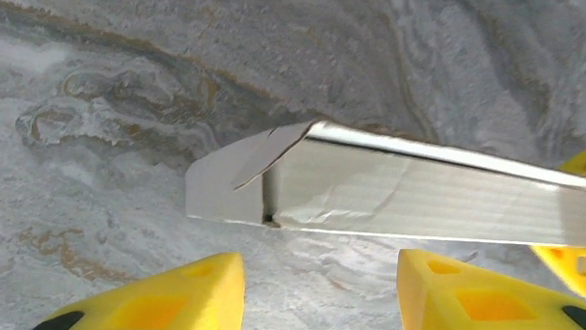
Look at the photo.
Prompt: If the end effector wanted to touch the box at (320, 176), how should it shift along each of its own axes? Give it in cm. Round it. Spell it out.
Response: Right: zero centimetres, then up: one centimetre, then forward: three centimetres

